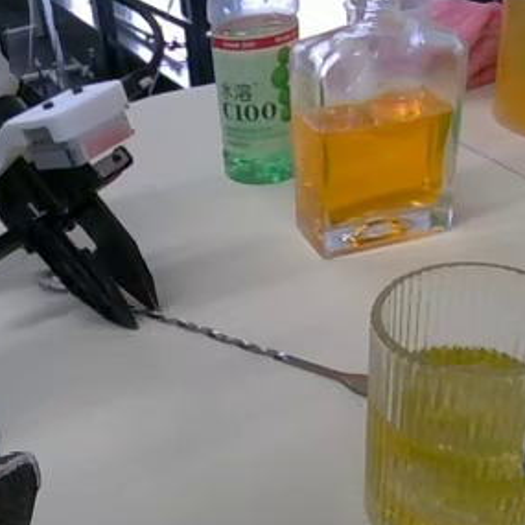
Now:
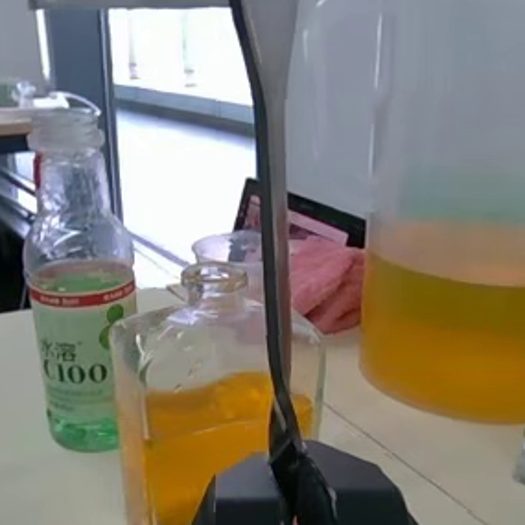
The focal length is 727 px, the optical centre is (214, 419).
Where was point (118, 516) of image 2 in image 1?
[290, 221]
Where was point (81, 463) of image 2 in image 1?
[256, 194]
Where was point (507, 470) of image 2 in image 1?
out of view
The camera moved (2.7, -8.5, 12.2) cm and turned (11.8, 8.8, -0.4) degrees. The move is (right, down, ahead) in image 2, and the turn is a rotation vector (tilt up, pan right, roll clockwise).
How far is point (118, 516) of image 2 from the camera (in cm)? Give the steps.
In image 1: (290, 221)
Lens distortion: small
Without the rotation = (290, 221) rotated by (-11.8, -8.8, 0.4) degrees = (178, 376)
Parallax in y = 376 - 516 = -140 px
Pixels from centre = 376 - 419 = -43 px
Depth = (focal length * move down - pixels from centre * move ahead) / parallax = (727 * (-8.5) - (-43) * 12.2) / (-140) = (-6179.5 - (-524.6)) / (-140) = -5654.9 / (-140) = 40.4 cm
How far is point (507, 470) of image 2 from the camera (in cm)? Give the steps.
In image 1: out of view, so can't triangulate
Depth ~ 44.1 cm
